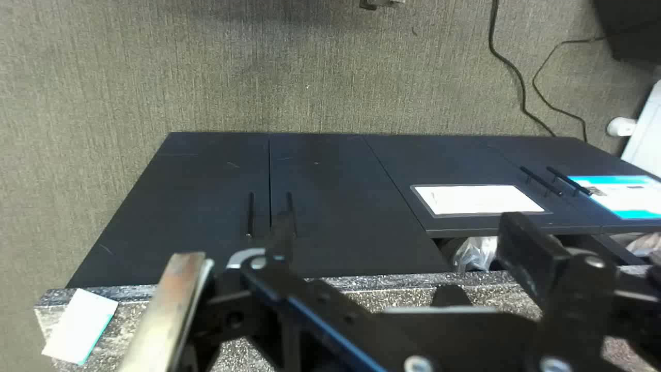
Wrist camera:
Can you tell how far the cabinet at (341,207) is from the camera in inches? Approx. 32.1 inches.
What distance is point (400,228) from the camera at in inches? Approx. 29.7 inches.
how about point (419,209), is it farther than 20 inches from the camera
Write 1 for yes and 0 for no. 1
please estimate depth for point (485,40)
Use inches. Approx. 49.7 inches.
